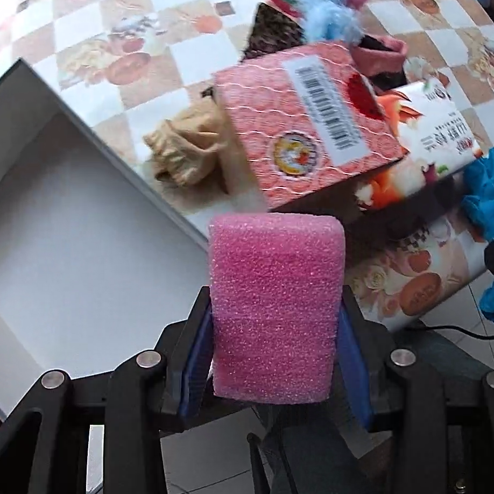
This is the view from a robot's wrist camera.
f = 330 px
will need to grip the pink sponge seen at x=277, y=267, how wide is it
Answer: Around 4.1 cm.
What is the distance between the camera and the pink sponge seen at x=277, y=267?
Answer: Around 10.1 cm.
